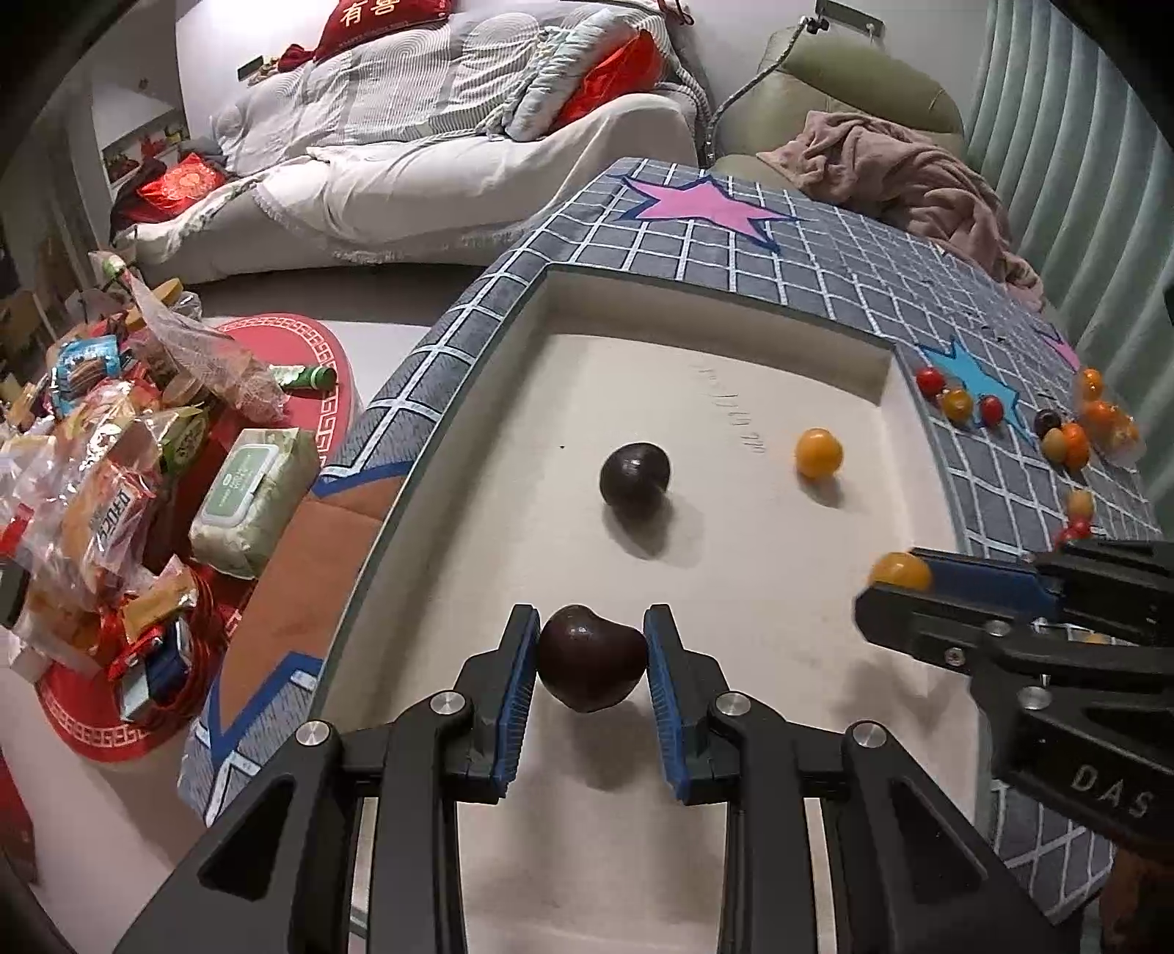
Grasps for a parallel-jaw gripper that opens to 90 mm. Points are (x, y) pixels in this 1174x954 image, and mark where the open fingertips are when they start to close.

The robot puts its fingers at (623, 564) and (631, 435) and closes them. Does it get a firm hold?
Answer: Yes

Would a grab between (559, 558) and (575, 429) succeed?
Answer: No

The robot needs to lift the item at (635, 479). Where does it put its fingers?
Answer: [[572, 492], [689, 496]]

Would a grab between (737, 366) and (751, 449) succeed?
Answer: No

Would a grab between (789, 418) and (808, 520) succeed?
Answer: Yes

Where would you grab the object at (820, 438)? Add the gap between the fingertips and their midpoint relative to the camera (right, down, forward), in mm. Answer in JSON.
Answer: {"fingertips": [[800, 421], [831, 518]], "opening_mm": 56, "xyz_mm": [100, -16, 186]}

